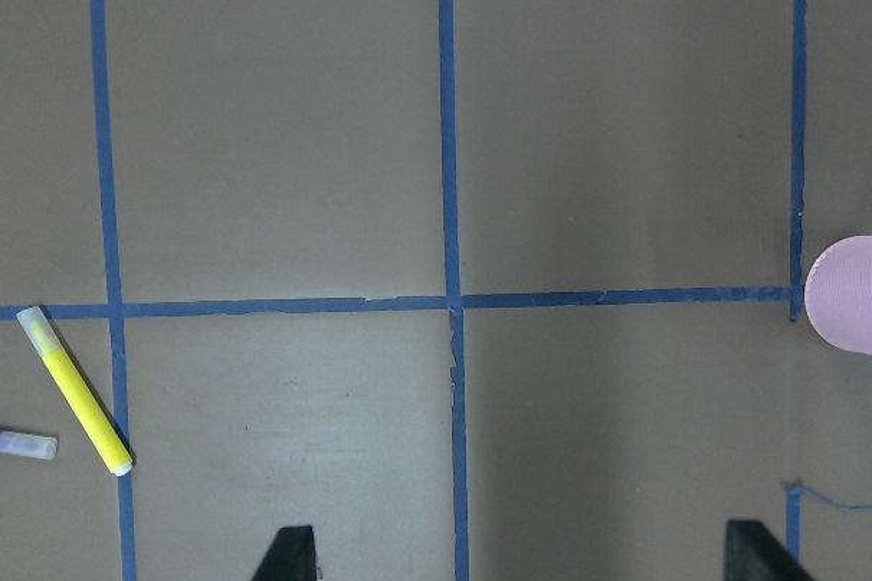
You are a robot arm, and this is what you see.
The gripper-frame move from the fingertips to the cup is 22.9 centimeters right, 4.2 centimeters up and 24.4 centimeters forward.
